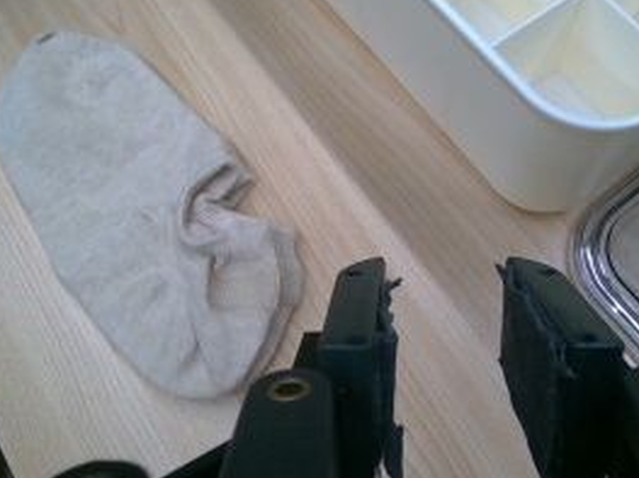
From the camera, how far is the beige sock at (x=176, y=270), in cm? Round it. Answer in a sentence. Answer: Along the camera's viewing axis, the beige sock at (x=176, y=270) is 22 centimeters out.
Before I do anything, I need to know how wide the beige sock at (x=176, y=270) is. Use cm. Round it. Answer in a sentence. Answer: The physical width of the beige sock at (x=176, y=270) comes out to 9 centimeters.
